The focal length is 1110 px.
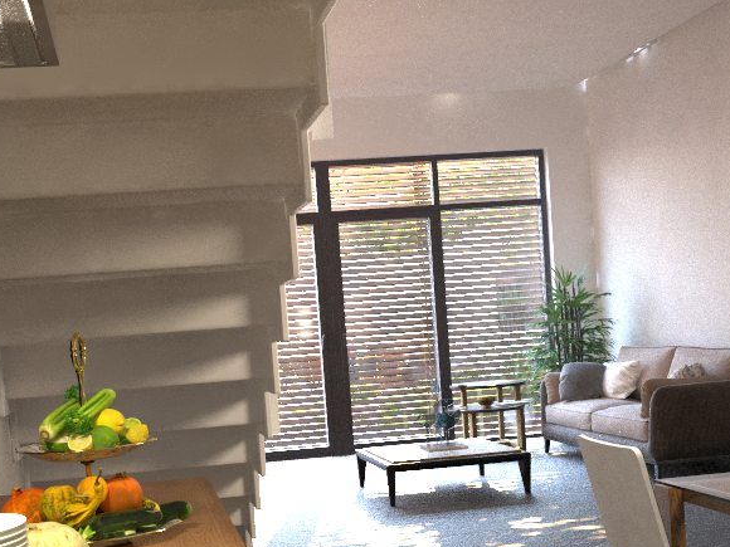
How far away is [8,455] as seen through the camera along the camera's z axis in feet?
11.7

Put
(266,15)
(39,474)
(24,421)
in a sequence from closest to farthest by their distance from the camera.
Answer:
(266,15)
(24,421)
(39,474)

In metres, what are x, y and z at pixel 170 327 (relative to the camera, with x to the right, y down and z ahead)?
(-0.57, 0.16, 3.27)

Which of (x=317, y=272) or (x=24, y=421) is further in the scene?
(x=317, y=272)

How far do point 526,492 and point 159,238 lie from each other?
5.46 meters

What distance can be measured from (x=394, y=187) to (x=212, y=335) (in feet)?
25.8

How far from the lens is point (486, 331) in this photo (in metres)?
11.5

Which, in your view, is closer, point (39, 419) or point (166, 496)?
point (166, 496)

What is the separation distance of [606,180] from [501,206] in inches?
40.7

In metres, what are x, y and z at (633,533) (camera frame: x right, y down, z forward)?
(0.73, 0.70, 3.01)

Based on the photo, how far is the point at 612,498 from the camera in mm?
3091

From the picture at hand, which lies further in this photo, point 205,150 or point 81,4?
point 205,150

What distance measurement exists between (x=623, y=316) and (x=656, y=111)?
198 centimetres

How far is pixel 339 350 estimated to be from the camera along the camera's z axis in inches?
435

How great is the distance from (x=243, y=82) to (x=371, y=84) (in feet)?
26.0

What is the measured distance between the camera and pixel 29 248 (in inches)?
115

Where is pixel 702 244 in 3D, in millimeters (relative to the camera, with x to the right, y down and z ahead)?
(2764, -220, 9461)

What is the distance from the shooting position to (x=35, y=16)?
4.81ft

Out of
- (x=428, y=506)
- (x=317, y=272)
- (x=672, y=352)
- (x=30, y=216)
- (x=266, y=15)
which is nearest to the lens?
(x=266, y=15)

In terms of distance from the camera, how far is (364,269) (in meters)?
11.2

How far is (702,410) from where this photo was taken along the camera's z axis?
26.4ft

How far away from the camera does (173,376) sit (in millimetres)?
3548

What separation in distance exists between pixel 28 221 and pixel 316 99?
0.92 metres
